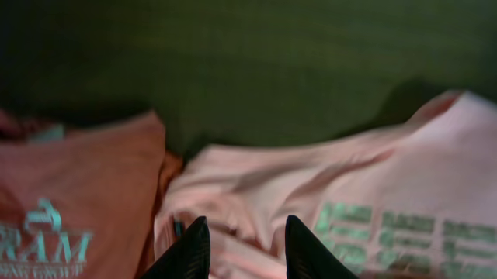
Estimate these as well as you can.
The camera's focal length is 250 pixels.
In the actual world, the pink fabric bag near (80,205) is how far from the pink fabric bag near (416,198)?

36.7 centimetres

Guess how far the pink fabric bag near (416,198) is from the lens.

29.5 centimetres

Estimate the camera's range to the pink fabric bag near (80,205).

24.7 centimetres

